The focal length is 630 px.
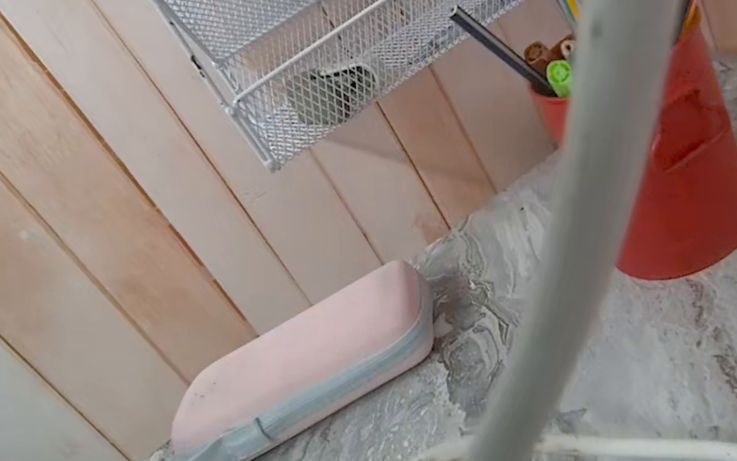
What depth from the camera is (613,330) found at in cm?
32.0

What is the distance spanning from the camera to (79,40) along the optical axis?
1.618ft

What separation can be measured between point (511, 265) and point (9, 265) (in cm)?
36.7

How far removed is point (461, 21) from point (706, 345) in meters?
0.19

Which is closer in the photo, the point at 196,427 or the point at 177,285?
the point at 196,427

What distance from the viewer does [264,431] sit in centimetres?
41.2

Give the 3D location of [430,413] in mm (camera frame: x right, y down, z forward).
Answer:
(38, 96, 365)

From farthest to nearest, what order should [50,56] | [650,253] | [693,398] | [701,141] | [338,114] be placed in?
[50,56], [338,114], [650,253], [701,141], [693,398]

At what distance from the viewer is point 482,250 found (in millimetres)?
459

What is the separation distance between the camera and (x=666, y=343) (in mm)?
292

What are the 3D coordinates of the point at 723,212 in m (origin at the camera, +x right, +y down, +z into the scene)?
(0.188, -0.008, 0.301)

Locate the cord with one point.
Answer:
(581, 178)

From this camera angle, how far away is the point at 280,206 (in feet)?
1.81

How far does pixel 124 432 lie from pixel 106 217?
0.17 metres

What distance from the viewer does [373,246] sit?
1.897 ft

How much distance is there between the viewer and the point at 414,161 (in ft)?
1.83

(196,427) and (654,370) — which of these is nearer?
(654,370)

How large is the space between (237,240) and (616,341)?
0.34 m
